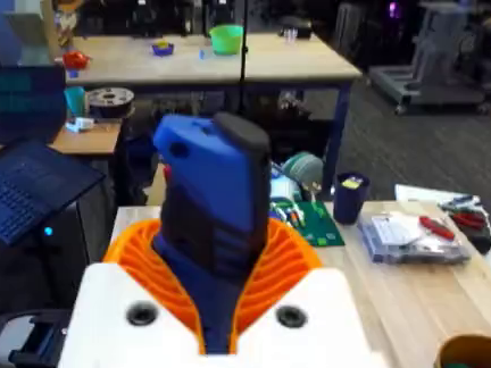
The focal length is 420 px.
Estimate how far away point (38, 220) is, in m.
0.94
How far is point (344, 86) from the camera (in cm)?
222.6
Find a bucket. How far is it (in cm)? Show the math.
Pixel: (225, 34)
Edge pixels: (211, 39), (241, 39)
Size in the image = 241 - 211 = 30 px
True size ≈ 17.5 cm
Depth = focal length × true size / size in the image = 420 × 17.5 / 30 = 245.0 cm
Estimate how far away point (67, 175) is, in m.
1.07
